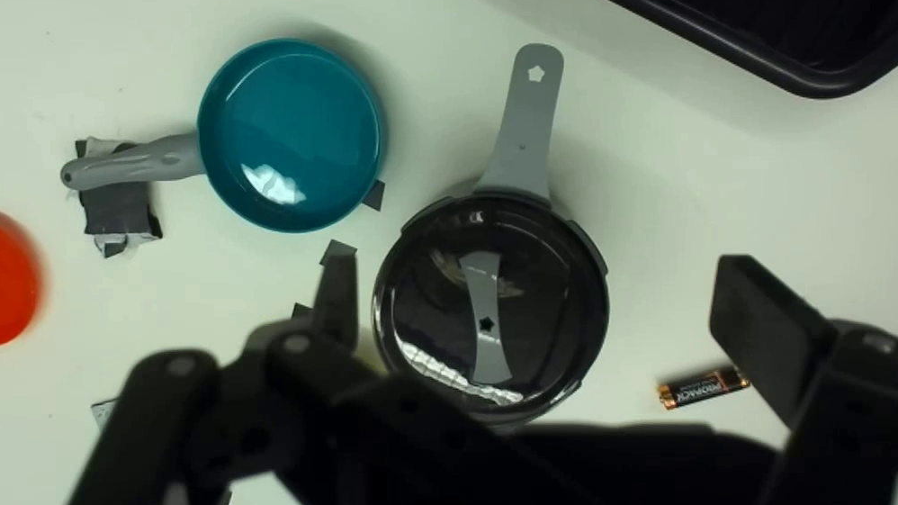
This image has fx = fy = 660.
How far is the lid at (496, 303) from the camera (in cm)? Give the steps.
Real span ≈ 10.9 cm
Opposite edges: (396, 243), (592, 361)
Apparent span = √((592 − 396)² + (361 − 243)²) = 229 px
Distance from the camera = focal length × real span ÷ apparent span = 660 × 10.9 ÷ 229 = 31.4 cm
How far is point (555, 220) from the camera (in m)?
0.307
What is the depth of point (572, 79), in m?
0.376
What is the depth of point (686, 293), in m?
0.386
